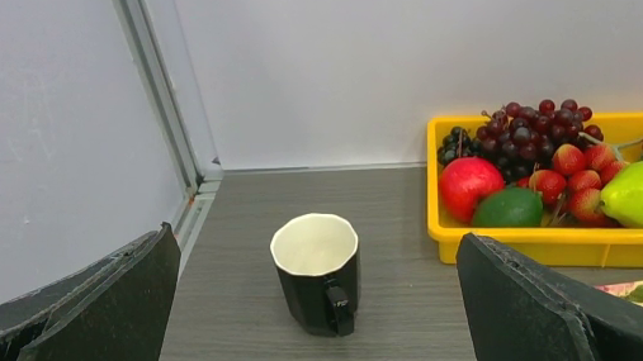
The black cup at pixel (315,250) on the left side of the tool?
Yes
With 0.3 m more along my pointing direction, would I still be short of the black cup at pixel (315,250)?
No
